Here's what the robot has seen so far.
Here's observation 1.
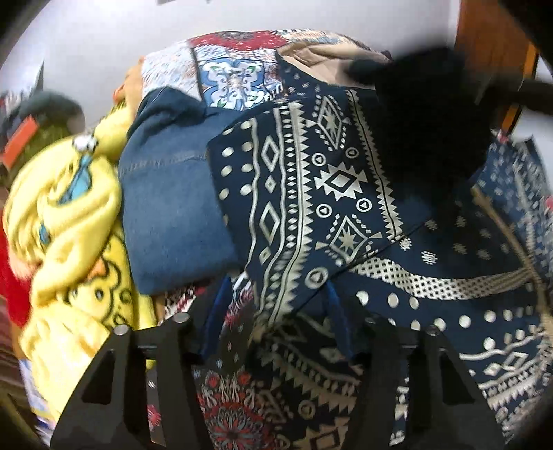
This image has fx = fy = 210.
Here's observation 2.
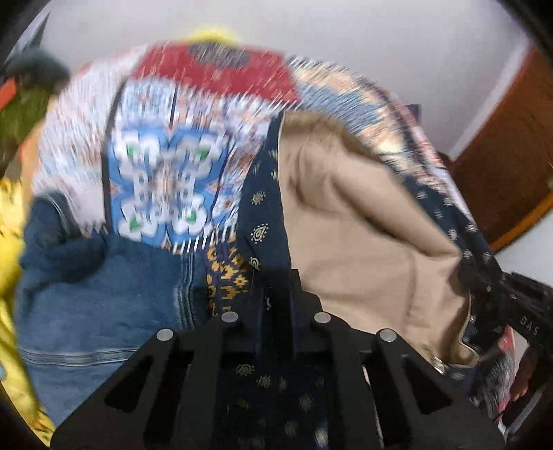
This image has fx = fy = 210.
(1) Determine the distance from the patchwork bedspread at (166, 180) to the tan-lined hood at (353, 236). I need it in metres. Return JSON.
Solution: {"value_m": 0.174}
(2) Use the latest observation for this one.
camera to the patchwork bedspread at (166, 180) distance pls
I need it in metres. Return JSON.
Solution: {"value_m": 0.184}
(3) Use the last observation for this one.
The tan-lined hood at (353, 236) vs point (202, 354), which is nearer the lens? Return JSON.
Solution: {"value": "point (202, 354)"}
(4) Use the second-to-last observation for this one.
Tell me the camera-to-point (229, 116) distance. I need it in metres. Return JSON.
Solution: {"value_m": 0.294}
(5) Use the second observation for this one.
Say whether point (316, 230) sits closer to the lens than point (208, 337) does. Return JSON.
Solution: {"value": false}
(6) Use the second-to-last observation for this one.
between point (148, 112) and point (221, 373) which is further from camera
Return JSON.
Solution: {"value": "point (148, 112)"}
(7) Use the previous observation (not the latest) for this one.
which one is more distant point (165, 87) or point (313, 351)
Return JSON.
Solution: {"value": "point (165, 87)"}
